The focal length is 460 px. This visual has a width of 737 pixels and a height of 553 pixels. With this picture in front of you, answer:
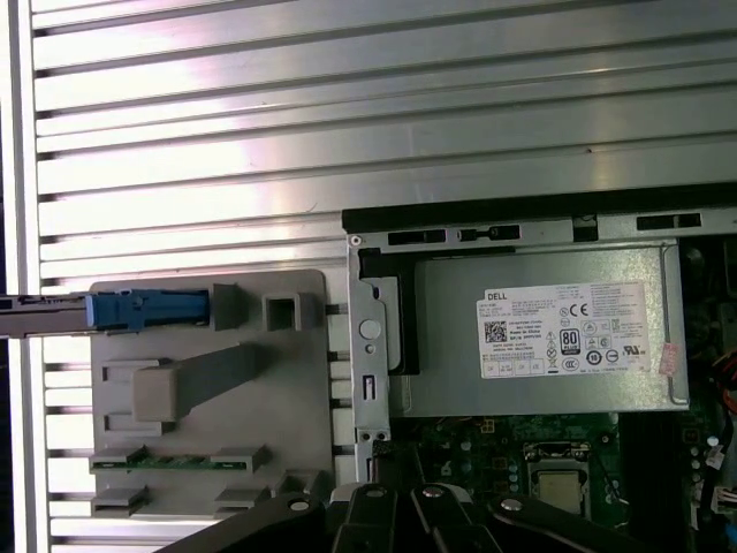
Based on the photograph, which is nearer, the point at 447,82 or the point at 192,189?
the point at 447,82

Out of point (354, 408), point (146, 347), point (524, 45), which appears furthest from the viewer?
point (146, 347)

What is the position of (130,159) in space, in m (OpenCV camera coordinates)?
(-0.219, -0.112, 0.416)

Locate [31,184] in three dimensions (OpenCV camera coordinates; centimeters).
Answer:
(-32.0, -9.2, 42.8)

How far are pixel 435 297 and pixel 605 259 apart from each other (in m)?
0.081

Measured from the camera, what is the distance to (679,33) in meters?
0.360

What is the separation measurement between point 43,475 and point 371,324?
15.80 inches

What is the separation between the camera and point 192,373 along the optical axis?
0.909 ft

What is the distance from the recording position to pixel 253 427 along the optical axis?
0.388m

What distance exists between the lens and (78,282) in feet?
1.380

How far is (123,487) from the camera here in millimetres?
398

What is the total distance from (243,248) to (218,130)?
10.8cm

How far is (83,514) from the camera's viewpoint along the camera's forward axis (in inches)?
16.20

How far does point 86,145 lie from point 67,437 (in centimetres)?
27.2

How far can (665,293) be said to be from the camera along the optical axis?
0.683ft

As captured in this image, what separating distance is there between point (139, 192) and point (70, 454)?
25.0 cm

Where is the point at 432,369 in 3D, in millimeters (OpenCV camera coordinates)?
(31, 42, 221)

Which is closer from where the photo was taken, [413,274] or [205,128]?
[413,274]

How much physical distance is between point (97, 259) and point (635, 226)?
1.408 ft

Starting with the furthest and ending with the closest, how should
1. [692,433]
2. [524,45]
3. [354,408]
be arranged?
[524,45]
[692,433]
[354,408]

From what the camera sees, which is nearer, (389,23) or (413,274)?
(413,274)

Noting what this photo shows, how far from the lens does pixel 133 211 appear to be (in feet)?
1.361

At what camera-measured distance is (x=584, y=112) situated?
368mm
